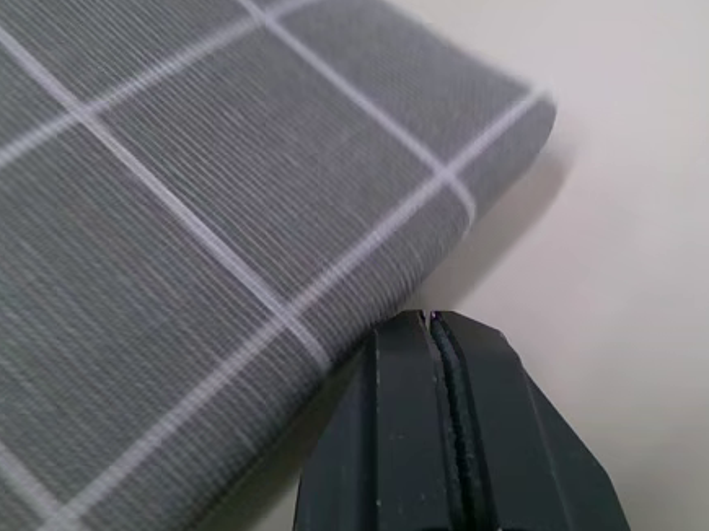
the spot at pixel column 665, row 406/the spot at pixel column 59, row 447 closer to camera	spot at pixel column 59, row 447
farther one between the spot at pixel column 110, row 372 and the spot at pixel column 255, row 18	spot at pixel column 255, row 18
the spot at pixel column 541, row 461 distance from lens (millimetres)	62
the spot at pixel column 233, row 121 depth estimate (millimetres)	99
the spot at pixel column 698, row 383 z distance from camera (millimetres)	114
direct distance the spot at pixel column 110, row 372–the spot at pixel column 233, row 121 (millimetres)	42
